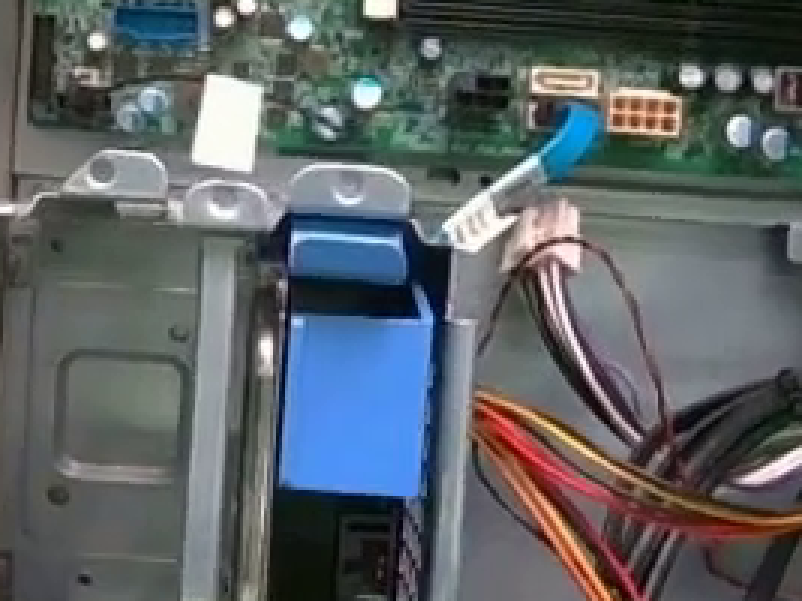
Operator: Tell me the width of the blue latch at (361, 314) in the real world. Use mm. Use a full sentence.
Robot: The blue latch at (361, 314) is approximately 21mm in width.
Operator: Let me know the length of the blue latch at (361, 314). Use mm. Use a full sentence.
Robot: Lengthwise, the blue latch at (361, 314) comes in at around 41mm.
